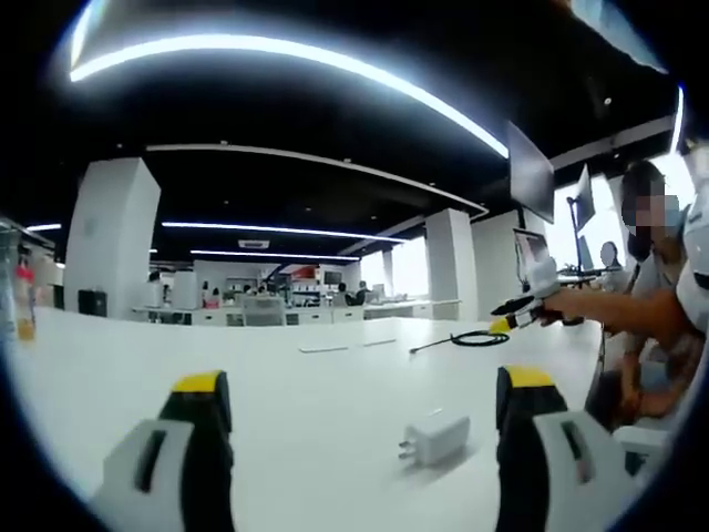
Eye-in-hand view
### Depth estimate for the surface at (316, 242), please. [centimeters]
~624.4 cm.

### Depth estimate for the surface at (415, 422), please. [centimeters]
~15.4 cm.

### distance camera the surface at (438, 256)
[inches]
~190.6 in.

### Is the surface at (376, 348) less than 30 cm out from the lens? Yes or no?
No.

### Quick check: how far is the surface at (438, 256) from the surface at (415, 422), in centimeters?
~498.5 cm.

